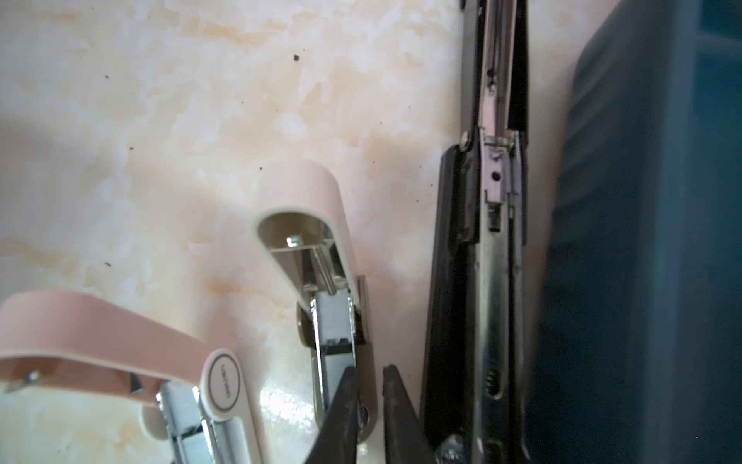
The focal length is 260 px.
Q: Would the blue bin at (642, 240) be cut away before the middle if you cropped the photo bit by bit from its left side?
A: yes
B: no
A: B
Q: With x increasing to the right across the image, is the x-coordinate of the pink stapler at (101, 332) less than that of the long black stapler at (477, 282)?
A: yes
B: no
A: A
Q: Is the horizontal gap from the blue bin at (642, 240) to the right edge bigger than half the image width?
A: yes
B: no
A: B
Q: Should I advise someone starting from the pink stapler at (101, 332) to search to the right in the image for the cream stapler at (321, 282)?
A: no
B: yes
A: B
